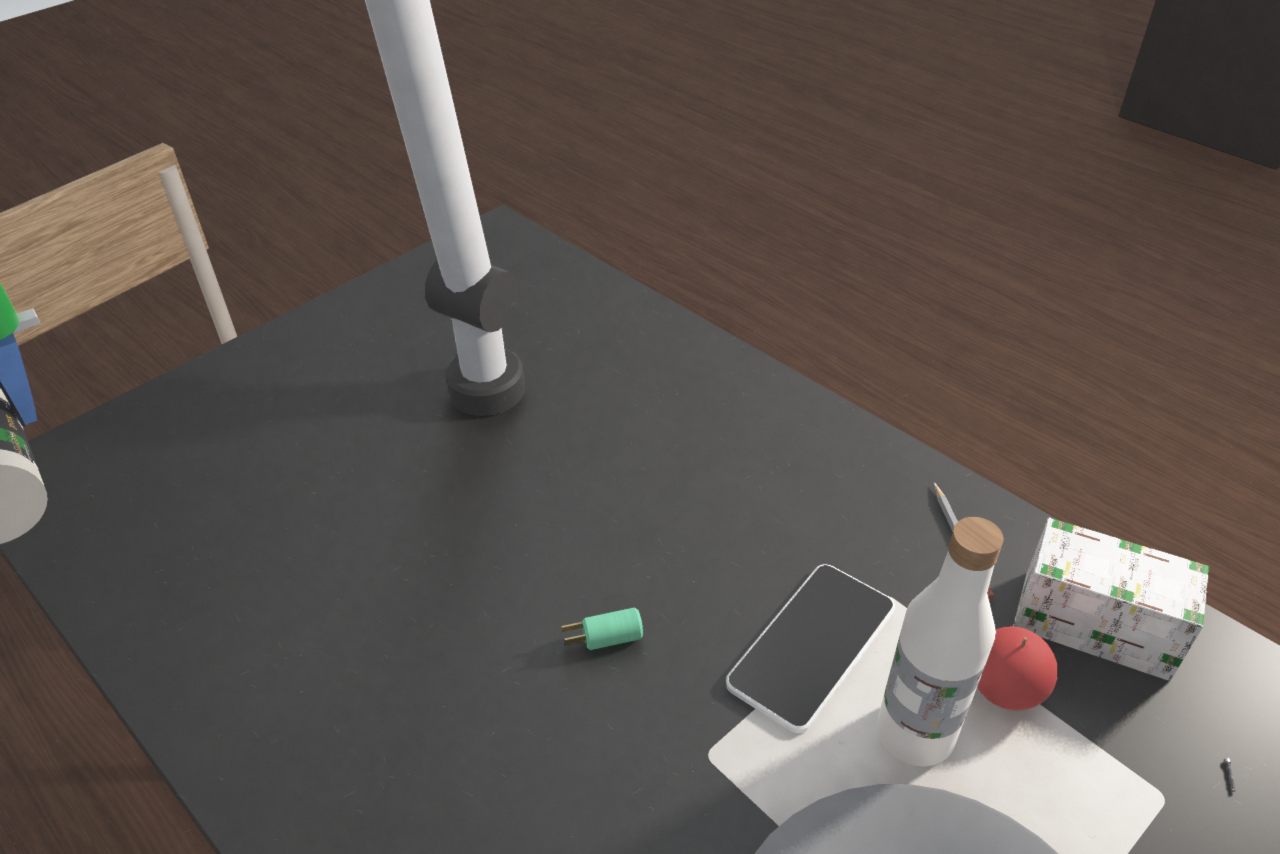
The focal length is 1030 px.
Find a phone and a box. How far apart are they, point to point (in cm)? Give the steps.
Phone: pixel (810, 648), depth ≈ 84.7 cm
Box: pixel (1113, 598), depth ≈ 79.9 cm
Gap across the image ≈ 23.1 cm
Depth gap = 84.7 - 79.9 = 4.8 cm
Distance = √(gap across the image² + depth gap²) = √(23.1² + 4.8²) = 23.6 cm
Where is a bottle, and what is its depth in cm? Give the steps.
Pixel: (942, 650)
Opposite edges: (902, 626), (988, 655)
Span in pixels = √((988 - 902)² + (655 - 626)²) = 91 px
Real span ≈ 5.8 cm
Distance from the camera = focal length × real span / span in pixels = 1030 × 5.8 / 91 = 65.6 cm
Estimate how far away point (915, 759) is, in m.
0.77
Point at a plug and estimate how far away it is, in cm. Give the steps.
Pixel: (607, 629)
Opposite edges: (564, 639), (641, 622)
Span in pixels = √((641 - 564)² + (639 - 622)²) = 79 px
Real span ≈ 6.4 cm
Distance from the camera = focal length × real span / span in pixels = 1030 × 6.4 / 79 = 83.4 cm
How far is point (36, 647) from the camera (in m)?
1.91
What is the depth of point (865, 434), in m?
1.04
